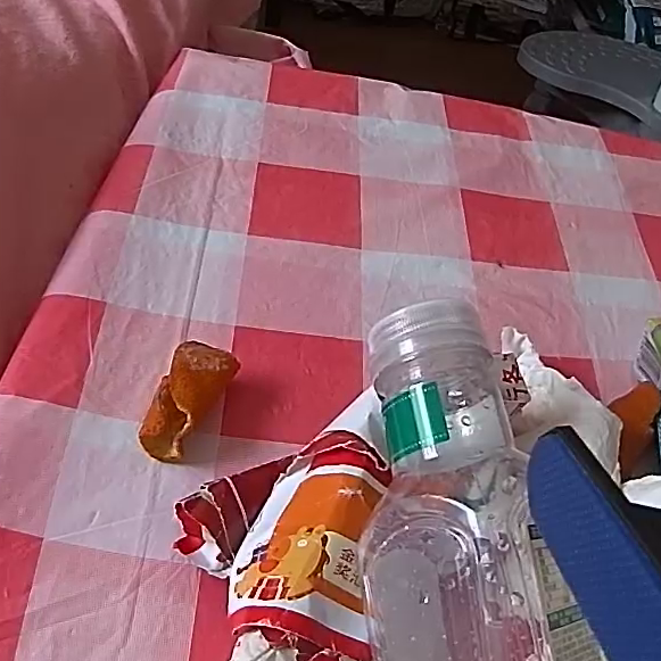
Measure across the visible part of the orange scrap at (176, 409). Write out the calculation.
Physical size: about 4.7 cm
Opposite edges: (150, 455), (214, 347)
Size in the image = sqrt((214 - 150)^2 + (455 - 347)^2) = 126 px
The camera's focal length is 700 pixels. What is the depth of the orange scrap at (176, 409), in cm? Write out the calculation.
Depth = focal length * physical size / size in the image = 700 * 4.7 / 126 = 26.1 cm
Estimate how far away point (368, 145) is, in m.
0.386
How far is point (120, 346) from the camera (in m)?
0.280
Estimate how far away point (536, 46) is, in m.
0.990
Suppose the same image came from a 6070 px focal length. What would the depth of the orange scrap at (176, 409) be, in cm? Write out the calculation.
Depth = focal length * physical size / size in the image = 6070 * 4.7 / 126 = 226.4 cm
